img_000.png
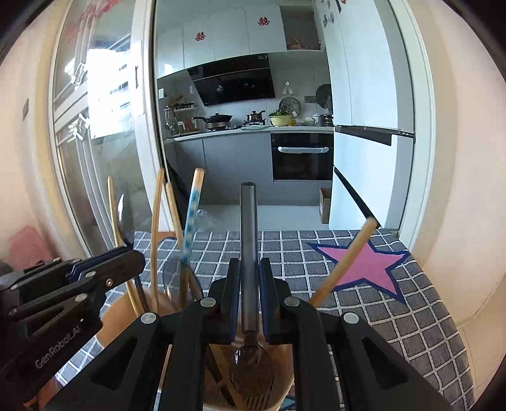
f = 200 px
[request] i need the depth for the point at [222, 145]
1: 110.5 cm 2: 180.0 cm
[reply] 2
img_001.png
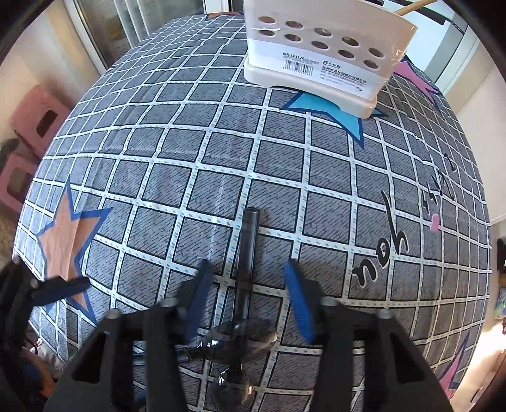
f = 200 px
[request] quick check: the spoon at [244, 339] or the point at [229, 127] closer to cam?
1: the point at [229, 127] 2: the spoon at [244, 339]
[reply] 2
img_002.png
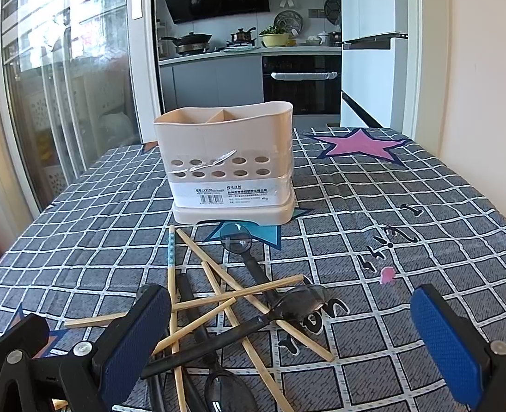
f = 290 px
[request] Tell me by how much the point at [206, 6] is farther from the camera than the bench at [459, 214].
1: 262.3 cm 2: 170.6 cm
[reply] 2
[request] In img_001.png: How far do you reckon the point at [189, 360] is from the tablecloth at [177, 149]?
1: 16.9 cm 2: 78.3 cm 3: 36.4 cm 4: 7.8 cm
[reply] 1
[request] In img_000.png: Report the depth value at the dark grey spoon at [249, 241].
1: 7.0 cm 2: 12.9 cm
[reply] 2
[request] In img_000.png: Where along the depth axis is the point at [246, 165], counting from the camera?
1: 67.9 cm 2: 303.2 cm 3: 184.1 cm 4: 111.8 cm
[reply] 3
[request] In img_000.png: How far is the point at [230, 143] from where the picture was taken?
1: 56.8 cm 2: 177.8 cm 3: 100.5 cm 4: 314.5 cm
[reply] 2
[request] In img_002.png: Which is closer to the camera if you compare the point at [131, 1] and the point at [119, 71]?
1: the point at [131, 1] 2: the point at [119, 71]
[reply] 1
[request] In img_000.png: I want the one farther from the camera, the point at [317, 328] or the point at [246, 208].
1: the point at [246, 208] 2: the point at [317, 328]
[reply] 1
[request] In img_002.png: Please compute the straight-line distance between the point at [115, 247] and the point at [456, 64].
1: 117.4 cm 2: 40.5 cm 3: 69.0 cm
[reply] 3
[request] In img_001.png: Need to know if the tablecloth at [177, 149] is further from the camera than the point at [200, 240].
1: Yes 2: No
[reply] 1
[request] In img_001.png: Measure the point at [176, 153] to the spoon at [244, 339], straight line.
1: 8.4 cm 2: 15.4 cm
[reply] 2
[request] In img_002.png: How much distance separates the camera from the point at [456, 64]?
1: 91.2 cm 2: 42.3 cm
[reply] 2
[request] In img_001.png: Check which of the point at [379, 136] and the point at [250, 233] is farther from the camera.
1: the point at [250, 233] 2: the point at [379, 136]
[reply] 2
